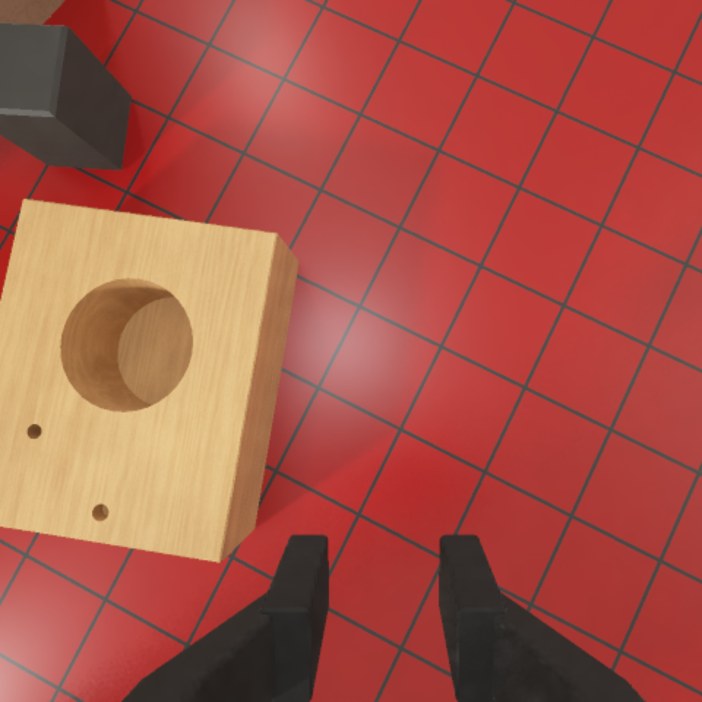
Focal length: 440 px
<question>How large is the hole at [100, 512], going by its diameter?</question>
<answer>0.2 inches</answer>
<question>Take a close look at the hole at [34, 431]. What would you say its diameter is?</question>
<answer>0.2 inches</answer>
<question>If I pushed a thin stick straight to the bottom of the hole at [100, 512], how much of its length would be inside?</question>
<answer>0.2 inches</answer>
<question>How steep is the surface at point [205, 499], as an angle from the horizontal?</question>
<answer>0°</answer>
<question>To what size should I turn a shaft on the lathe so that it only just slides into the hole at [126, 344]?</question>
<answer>1.7 inches</answer>
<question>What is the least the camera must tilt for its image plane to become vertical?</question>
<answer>82°</answer>
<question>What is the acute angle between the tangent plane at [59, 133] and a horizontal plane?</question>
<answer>90°</answer>
